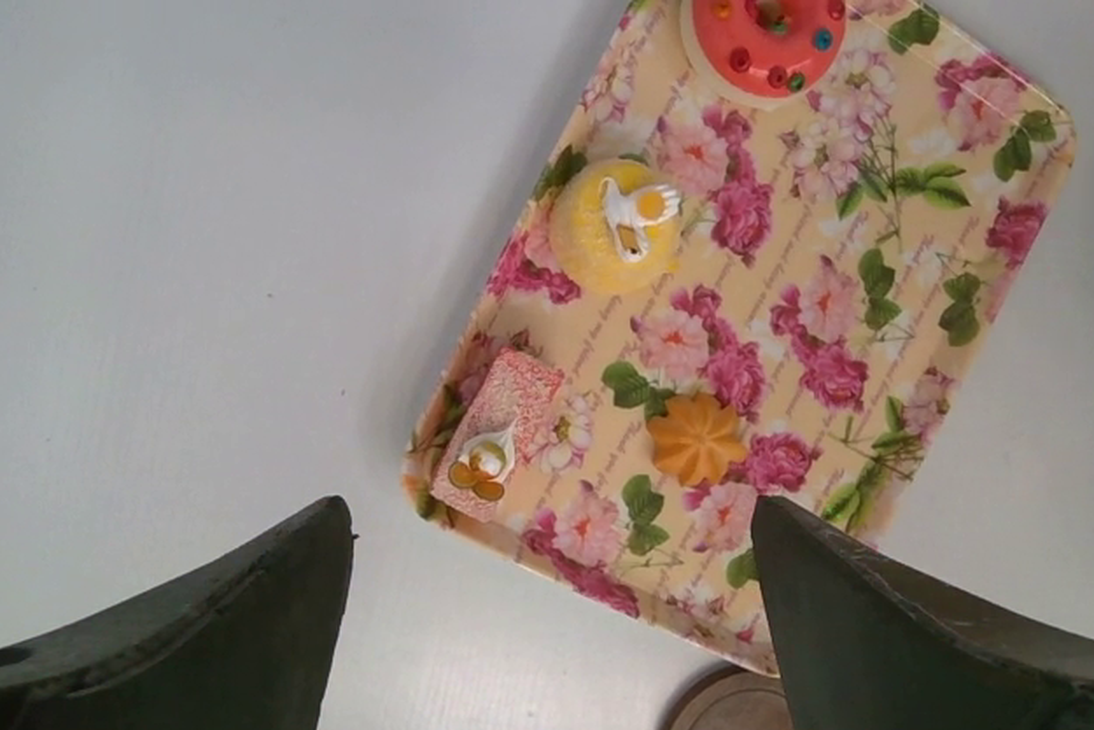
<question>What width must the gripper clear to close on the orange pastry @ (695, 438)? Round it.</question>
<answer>About 4 cm.</answer>
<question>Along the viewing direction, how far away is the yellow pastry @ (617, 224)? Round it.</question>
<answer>About 29 cm.</answer>
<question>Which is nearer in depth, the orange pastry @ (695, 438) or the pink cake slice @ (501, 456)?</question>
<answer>The pink cake slice.</answer>
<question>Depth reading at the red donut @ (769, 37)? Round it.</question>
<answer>About 29 cm.</answer>
